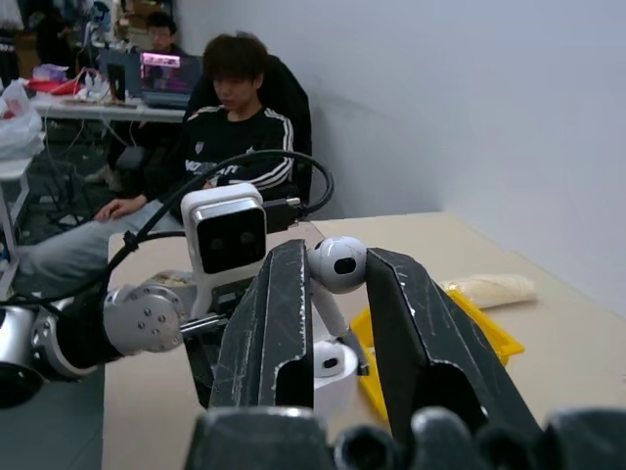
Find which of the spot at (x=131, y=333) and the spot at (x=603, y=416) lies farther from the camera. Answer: The spot at (x=131, y=333) lies farther out.
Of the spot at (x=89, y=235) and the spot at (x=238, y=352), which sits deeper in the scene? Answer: The spot at (x=89, y=235), I'd say.
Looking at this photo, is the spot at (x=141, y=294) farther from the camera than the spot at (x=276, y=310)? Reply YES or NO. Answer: YES.
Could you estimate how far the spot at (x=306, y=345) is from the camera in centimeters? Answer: Maybe 6.1 centimeters.
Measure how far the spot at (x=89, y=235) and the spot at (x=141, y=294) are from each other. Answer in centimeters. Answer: My estimate is 98.2 centimeters.
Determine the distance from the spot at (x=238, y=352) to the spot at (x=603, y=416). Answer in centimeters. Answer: Around 4.9 centimeters, point to point.
